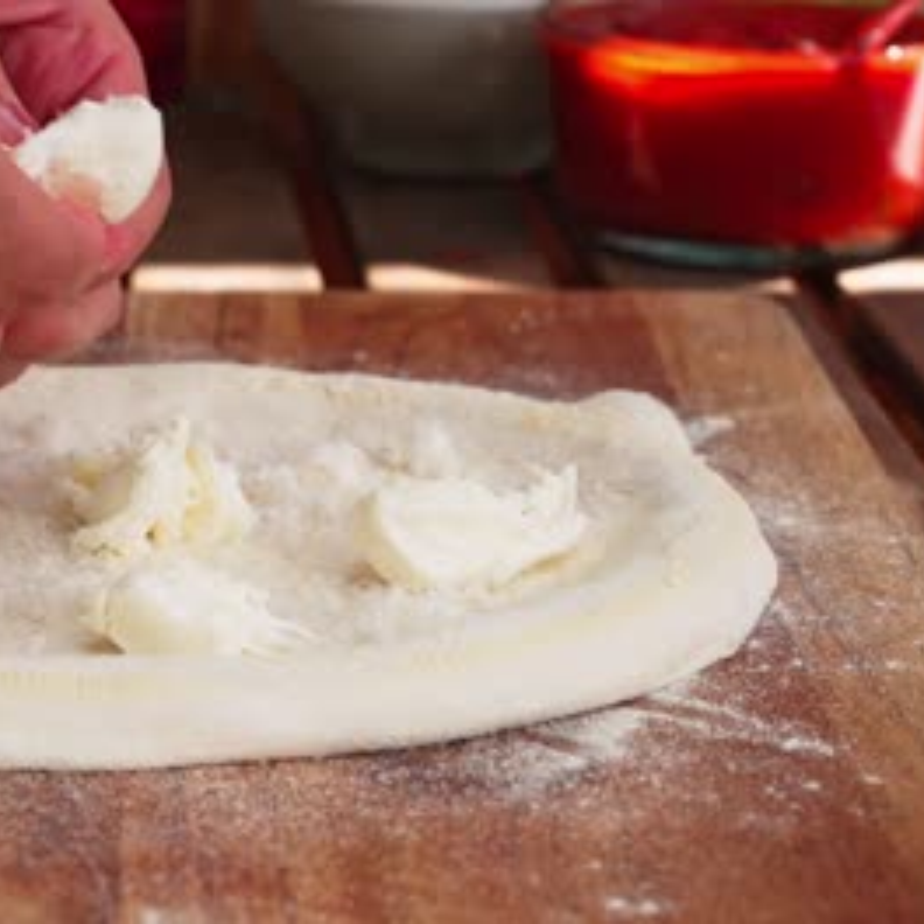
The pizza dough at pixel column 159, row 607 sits 76 cm from the camera.
